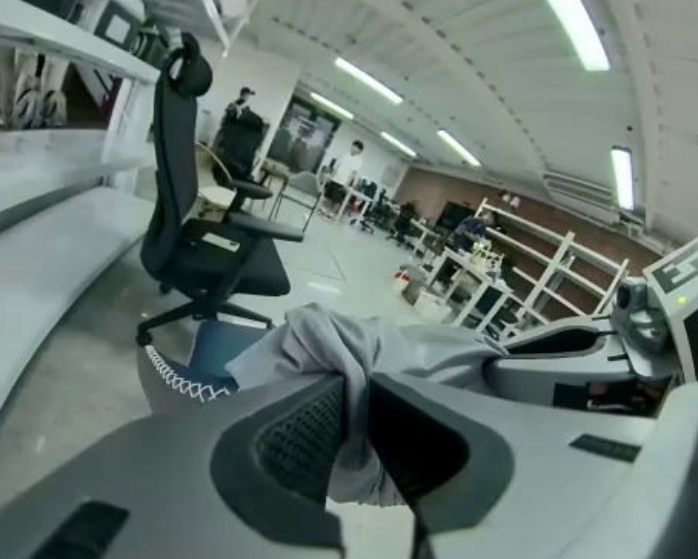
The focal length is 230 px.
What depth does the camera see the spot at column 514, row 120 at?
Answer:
7.7 feet.
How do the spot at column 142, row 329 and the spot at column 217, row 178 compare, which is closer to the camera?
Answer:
The spot at column 142, row 329.
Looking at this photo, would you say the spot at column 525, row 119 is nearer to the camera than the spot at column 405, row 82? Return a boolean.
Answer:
True
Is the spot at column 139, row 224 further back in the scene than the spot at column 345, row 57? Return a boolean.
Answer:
False
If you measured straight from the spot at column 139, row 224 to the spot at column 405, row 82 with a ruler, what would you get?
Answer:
13.1 feet.
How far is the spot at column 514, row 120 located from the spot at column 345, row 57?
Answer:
9.4 feet.
